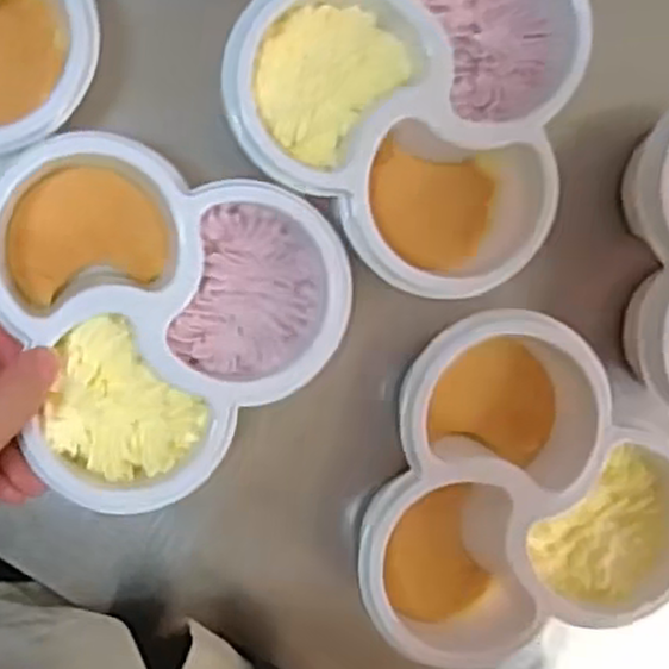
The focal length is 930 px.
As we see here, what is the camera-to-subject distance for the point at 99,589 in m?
0.400

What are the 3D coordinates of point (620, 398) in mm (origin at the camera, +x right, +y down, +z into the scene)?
(125, 28, 455)

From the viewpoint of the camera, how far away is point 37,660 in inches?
13.67

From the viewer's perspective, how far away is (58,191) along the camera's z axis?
36.1 centimetres

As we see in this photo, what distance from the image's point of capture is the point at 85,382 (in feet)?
1.158

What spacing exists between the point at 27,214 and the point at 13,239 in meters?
0.012

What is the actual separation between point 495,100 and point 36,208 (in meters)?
0.189

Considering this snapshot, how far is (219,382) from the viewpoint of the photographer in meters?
0.360

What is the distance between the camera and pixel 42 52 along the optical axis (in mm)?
350

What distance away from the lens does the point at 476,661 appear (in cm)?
38.7

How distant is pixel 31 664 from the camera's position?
34.5cm

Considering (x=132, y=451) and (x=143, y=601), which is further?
(x=143, y=601)

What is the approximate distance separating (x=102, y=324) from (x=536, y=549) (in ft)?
0.669

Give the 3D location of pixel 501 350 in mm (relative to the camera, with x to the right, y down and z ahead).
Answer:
(67, 6, 415)

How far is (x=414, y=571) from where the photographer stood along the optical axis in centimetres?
41.4

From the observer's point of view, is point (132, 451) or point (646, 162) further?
point (646, 162)

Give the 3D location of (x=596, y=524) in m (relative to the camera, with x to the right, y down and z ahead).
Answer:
(0.106, 0.080, 0.424)

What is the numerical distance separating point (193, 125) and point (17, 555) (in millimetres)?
201

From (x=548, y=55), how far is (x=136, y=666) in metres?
0.287

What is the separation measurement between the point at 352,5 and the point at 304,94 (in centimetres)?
4.0
